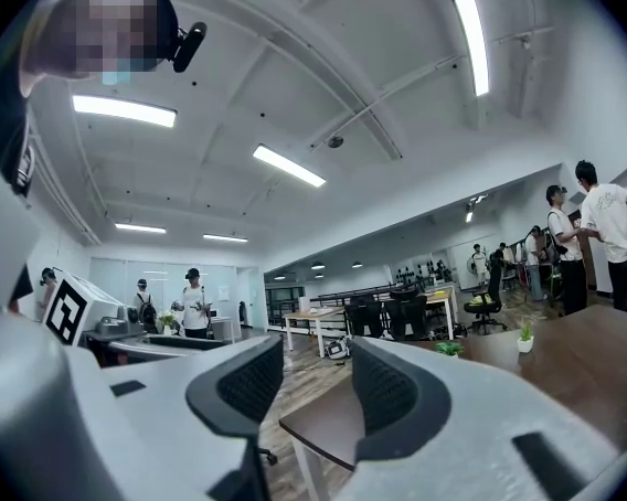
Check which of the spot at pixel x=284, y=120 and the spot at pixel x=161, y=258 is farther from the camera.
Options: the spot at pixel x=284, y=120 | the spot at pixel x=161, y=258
the spot at pixel x=161, y=258
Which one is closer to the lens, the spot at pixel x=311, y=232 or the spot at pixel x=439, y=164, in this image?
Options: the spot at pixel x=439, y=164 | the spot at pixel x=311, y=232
the spot at pixel x=439, y=164
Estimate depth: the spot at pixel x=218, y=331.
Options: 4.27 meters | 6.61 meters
4.27 meters
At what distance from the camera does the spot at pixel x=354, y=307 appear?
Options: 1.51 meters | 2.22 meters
2.22 meters
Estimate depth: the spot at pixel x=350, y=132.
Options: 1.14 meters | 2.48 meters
2.48 meters
